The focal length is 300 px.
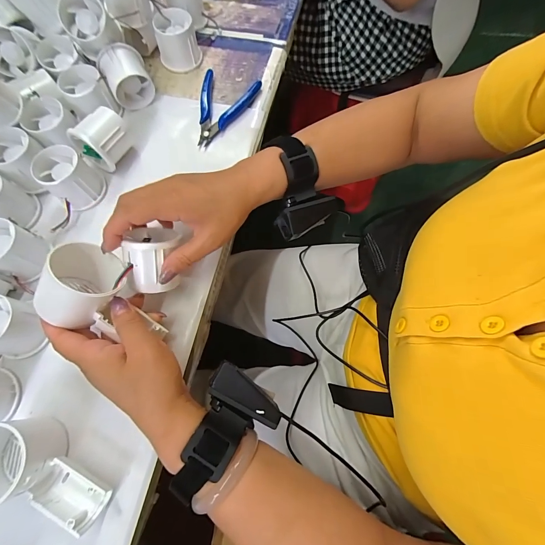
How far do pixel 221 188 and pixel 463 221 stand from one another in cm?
19.6

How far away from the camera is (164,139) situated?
1.262 feet

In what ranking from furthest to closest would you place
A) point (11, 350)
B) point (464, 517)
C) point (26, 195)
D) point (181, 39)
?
point (181, 39)
point (26, 195)
point (11, 350)
point (464, 517)

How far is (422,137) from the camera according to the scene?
0.301 metres

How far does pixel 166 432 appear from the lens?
0.763 feet

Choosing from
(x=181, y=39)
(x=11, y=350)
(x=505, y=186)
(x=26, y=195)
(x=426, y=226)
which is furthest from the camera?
(x=181, y=39)

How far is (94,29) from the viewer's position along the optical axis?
1.157ft

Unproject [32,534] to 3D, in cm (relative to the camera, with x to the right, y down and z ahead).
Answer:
(-20.6, 22.5, 25.8)

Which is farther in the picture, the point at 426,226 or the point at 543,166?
the point at 426,226

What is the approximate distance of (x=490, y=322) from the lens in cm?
18.5

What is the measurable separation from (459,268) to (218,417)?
0.735 feet

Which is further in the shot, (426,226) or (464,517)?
(426,226)

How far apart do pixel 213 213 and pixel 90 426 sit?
0.769 ft

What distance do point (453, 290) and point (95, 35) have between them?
46.5cm

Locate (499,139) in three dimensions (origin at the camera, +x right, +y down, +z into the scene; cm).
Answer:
(18.4, -10.8, 24.4)

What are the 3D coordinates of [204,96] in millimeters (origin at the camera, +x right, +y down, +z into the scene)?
(-91, -235, 401)

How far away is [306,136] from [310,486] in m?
0.327

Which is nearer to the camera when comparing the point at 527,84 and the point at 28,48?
the point at 527,84

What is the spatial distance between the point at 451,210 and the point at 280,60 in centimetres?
35.7

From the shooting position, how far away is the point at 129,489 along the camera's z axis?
0.265 m

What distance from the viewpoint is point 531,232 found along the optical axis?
0.178 meters

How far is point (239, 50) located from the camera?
1.454 feet

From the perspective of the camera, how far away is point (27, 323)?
11.38 inches
